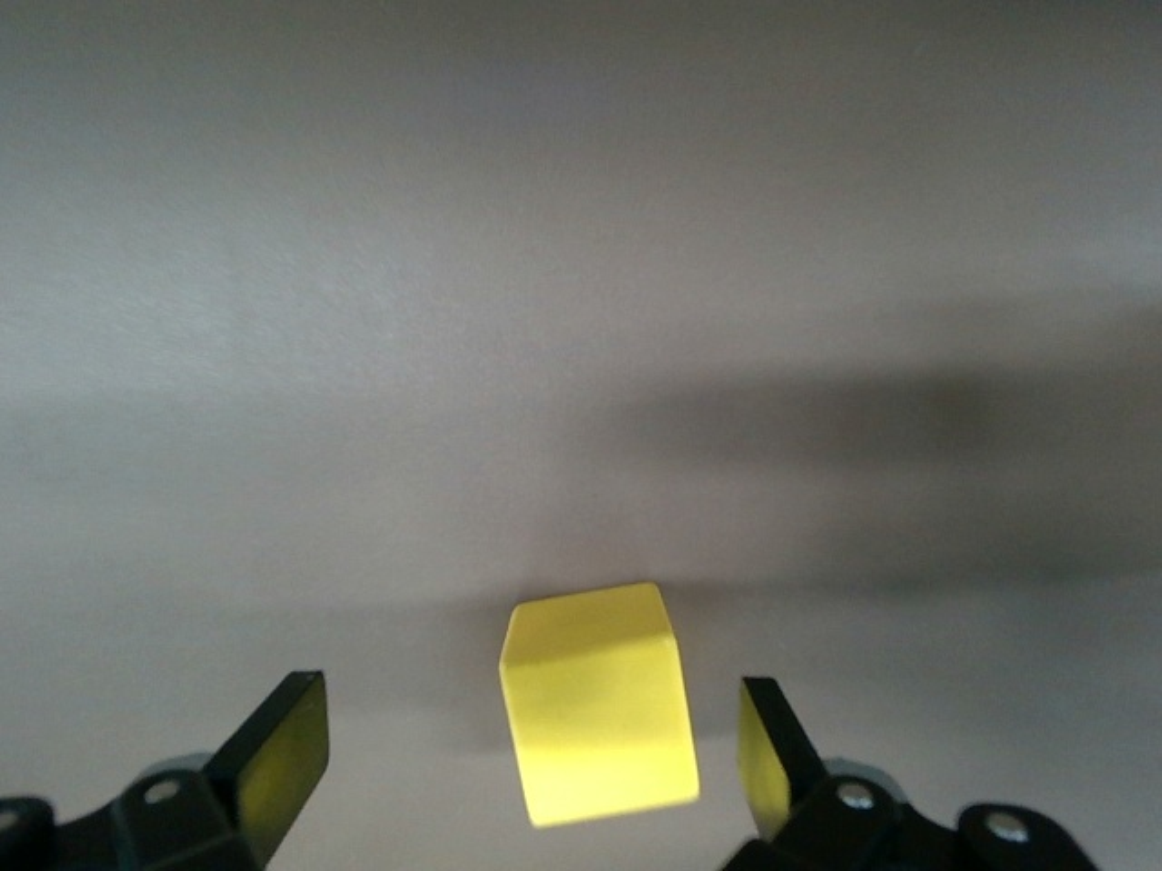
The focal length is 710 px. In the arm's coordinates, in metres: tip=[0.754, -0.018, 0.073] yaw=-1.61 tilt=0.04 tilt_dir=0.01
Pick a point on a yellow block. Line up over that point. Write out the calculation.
Yellow block: pixel (600, 726)
Where the gripper would land: (546, 639)
Offset right in the image ≈ 0.015 m
Offset up in the image ≈ -0.021 m
Image right, in the arm's axes = (cos(yaw), sin(yaw)) = (cos(-1.61), sin(-1.61)) = (-0.039, -0.999)
Image up, in the arm's axes = (-sin(yaw), cos(yaw)) = (0.999, -0.039)
Move = offset right × image right + offset up × image up = 0.015 × (-0.039, -0.999) + (-0.021) × (0.999, -0.039) = (-0.022, -0.014) m
New position = tip + move = (0.754, -0.018) + (-0.022, -0.014) = (0.732, -0.032) m
Distance to move = √((-0.022)² + (-0.014)²) = 0.026 m
Lined up already (within 0.02 m)? 0.026 ≥ 0.02, so no
